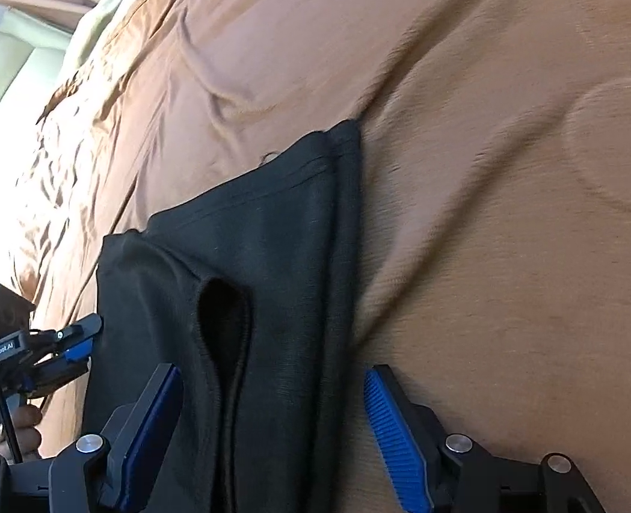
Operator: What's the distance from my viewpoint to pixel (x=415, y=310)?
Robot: The camera is 117 millimetres from pixel (x=415, y=310).
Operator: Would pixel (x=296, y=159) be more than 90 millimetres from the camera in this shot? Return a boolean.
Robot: True
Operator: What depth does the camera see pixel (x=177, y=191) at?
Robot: Its depth is about 289 millimetres.
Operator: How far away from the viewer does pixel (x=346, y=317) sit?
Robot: It's roughly 129 millimetres from the lens.
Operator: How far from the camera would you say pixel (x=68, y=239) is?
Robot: The camera is 622 millimetres from pixel (x=68, y=239).
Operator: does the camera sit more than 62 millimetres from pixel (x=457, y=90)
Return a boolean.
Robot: True
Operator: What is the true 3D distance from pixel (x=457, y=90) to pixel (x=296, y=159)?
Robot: 74 millimetres
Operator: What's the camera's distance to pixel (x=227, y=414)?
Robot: Maybe 136 millimetres.
